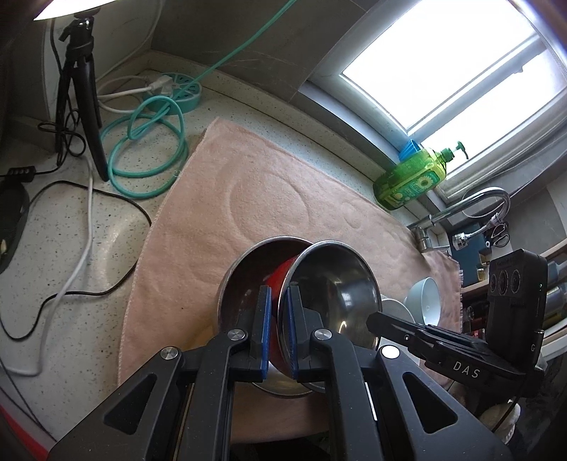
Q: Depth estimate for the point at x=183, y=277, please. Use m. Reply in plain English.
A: Roughly 0.200 meters.
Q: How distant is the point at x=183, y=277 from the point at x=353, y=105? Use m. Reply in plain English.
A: My estimate is 0.572 meters.
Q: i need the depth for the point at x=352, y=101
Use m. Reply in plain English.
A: 0.480 meters or so.
